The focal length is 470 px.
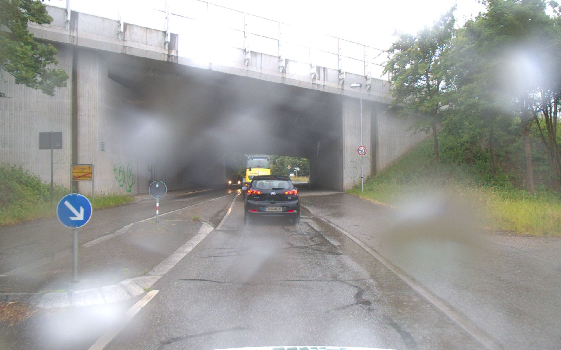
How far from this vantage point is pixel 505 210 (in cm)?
1338

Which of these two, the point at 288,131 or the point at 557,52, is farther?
the point at 288,131

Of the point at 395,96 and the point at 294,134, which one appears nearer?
the point at 395,96

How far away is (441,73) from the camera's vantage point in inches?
1077

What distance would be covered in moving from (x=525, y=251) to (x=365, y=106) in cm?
2714

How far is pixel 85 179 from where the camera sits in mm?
20913

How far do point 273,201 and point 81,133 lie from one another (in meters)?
15.0

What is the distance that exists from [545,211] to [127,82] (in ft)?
80.9

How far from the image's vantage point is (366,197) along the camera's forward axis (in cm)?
2487

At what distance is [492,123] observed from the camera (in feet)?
74.9

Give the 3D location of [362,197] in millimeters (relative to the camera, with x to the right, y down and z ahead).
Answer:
(4217, 1295, 25580)

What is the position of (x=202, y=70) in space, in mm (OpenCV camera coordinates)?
(-4912, -5774, 27976)

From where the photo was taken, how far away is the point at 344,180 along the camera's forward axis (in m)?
34.3

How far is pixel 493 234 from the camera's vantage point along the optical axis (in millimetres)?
11809

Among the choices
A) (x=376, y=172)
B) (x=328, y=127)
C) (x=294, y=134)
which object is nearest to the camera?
(x=376, y=172)

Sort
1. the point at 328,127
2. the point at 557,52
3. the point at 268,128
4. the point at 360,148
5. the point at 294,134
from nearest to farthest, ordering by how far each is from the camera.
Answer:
the point at 557,52 < the point at 360,148 < the point at 328,127 < the point at 268,128 < the point at 294,134

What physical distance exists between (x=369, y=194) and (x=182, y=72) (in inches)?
515

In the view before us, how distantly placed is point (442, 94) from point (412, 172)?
5.39 m

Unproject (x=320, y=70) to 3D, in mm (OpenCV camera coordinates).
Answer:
(2385, -6591, 31950)

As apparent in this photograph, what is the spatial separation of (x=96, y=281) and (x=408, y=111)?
2746 centimetres

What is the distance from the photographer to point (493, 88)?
63.9 feet

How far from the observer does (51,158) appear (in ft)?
77.2

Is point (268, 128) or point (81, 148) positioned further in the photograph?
point (268, 128)
